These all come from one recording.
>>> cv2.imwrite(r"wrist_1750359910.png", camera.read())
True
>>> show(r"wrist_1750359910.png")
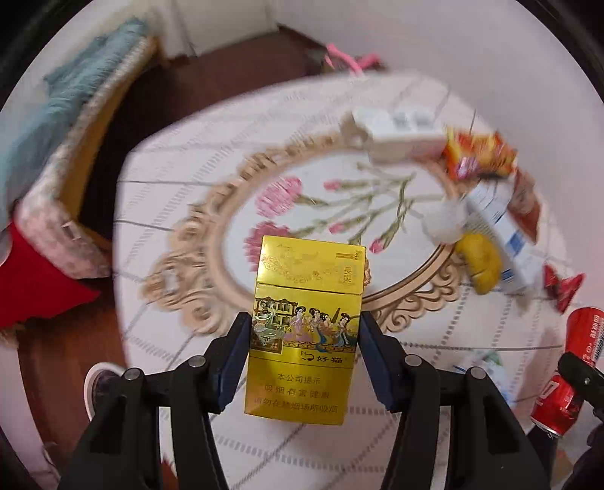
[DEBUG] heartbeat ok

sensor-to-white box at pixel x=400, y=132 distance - 7.8 inches
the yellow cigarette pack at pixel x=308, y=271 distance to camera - 4.5 inches
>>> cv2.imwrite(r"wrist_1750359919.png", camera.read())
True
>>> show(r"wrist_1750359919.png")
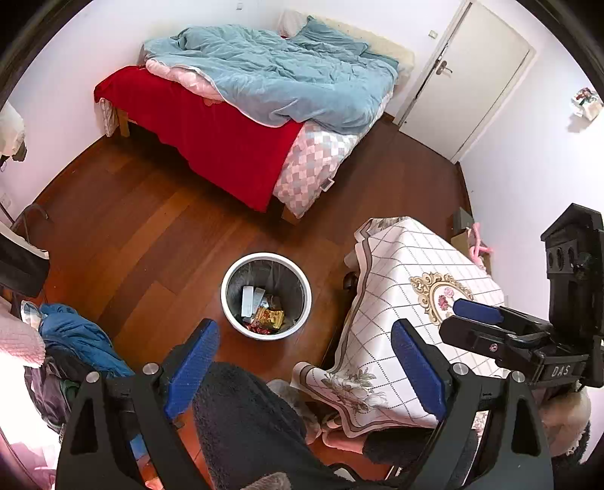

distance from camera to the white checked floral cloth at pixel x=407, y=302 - 20.6 inches
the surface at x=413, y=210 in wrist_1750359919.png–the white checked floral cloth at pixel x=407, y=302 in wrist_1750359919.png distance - 45.0 inches
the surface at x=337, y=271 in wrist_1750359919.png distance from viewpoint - 41.1 inches
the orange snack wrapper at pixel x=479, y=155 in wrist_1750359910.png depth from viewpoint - 7.6 inches
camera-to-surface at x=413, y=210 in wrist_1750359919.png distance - 57.4 inches
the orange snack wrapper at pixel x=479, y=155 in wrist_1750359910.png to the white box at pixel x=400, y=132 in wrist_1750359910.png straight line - 4.2 inches
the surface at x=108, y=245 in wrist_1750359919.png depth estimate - 30.4 inches
